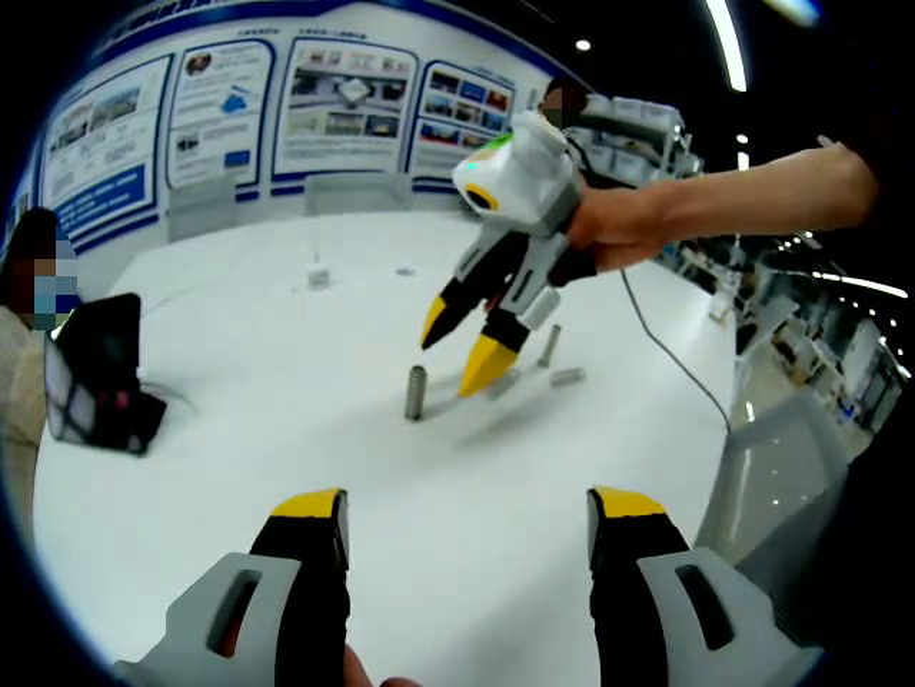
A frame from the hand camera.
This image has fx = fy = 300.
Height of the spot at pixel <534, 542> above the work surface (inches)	0.0
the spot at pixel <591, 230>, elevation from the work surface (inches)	7.5
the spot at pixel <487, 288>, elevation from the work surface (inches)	4.6
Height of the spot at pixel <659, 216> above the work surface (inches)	8.7
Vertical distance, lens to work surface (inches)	8.4
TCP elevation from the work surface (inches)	4.0
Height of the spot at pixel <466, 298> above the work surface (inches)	4.2
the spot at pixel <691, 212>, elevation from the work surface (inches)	9.3
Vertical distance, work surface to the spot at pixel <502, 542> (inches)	0.0
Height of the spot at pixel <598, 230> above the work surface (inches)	7.6
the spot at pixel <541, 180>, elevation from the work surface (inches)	8.5
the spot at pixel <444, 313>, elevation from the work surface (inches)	3.7
